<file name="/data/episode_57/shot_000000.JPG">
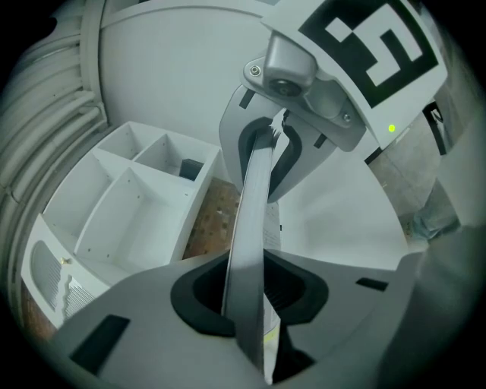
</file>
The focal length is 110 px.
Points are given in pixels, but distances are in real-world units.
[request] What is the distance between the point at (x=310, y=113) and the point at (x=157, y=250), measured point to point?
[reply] 660 mm
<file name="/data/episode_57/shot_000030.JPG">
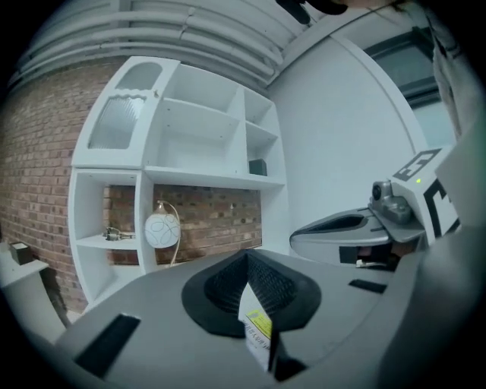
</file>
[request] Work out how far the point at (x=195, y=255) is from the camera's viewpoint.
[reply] 623 mm
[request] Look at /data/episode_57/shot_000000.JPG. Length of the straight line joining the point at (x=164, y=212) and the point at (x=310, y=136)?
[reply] 670 mm
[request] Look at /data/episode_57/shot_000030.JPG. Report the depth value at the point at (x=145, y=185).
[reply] 352 mm
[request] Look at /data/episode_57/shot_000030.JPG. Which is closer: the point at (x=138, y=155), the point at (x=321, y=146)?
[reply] The point at (x=138, y=155)
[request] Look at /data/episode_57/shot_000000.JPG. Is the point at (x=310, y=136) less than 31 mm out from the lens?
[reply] No
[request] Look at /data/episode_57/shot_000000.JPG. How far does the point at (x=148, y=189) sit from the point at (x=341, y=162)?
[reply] 875 mm
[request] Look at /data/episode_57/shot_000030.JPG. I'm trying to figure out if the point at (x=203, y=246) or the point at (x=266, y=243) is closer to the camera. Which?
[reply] The point at (x=203, y=246)
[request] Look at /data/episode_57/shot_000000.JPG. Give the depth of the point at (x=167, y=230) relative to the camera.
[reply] 496 mm
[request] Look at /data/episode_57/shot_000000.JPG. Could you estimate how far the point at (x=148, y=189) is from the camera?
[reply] 462 mm
